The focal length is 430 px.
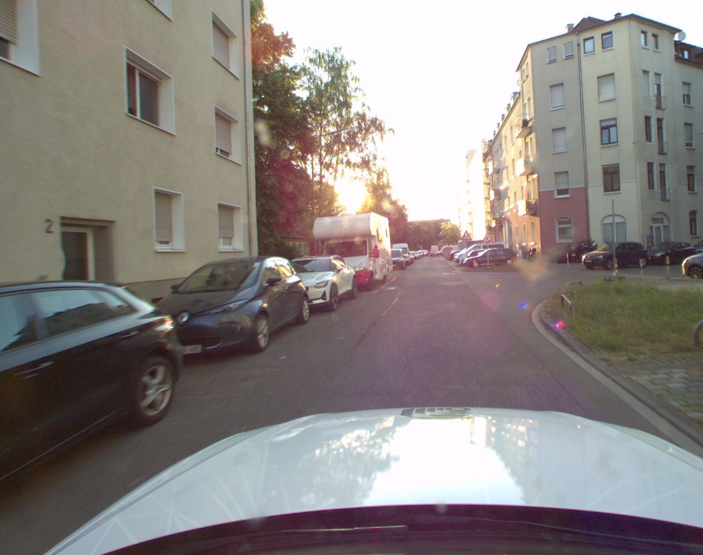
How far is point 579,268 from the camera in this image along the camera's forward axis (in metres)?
24.2

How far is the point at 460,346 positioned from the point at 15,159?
313 inches

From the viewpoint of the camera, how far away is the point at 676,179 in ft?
91.8

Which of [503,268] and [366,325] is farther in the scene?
[503,268]

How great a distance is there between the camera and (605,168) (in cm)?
3013

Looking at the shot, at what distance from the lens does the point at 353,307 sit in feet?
40.9

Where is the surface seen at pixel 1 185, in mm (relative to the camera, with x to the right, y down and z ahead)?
(-5468, -1503, 7933)

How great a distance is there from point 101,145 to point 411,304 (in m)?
8.09

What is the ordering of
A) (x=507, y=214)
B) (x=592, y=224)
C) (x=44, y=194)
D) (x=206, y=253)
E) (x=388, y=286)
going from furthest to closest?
1. (x=507, y=214)
2. (x=592, y=224)
3. (x=388, y=286)
4. (x=206, y=253)
5. (x=44, y=194)

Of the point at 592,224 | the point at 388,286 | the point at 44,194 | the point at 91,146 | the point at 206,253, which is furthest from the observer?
the point at 592,224

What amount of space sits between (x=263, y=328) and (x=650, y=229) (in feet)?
101

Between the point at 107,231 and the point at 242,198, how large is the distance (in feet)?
21.3

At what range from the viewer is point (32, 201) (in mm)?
8449

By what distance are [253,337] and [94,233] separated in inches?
212

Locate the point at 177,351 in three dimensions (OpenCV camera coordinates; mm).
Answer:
(-1734, 741, 4907)

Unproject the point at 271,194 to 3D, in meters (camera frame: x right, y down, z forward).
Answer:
(-3.90, -4.29, 22.93)

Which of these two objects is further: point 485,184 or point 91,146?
point 485,184

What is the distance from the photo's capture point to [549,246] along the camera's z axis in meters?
31.5

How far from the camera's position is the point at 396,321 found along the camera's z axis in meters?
9.43

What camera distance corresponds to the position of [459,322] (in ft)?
28.6

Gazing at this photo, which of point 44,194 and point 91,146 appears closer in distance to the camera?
point 44,194

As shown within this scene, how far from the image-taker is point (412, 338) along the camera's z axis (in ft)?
24.2

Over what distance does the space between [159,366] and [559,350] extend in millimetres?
5092
